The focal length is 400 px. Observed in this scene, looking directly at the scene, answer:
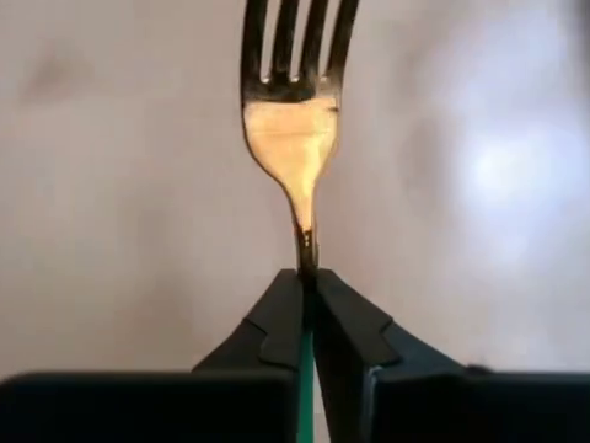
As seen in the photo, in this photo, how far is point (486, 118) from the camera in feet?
0.93

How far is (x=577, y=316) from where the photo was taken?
0.31m

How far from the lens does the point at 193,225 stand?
167mm

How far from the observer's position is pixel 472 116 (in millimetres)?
276

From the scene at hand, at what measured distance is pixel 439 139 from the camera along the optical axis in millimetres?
255

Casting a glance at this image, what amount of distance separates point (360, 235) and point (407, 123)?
80mm

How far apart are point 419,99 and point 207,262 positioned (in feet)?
0.56

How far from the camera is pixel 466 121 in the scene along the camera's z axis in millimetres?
272

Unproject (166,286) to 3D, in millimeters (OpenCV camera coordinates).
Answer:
(-52, 26, 158)

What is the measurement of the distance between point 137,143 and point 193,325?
0.08 metres

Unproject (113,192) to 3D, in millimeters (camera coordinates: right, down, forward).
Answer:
(-71, -11, 152)

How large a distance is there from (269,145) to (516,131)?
27.0cm

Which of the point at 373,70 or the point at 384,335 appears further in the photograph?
the point at 373,70

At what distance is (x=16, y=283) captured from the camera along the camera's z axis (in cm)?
13.1

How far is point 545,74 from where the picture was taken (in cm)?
33.3

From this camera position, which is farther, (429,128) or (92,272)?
(429,128)

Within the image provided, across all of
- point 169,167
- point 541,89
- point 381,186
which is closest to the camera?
point 169,167

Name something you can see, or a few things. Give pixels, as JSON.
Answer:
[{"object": "teal handle", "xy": [306, 388]}]
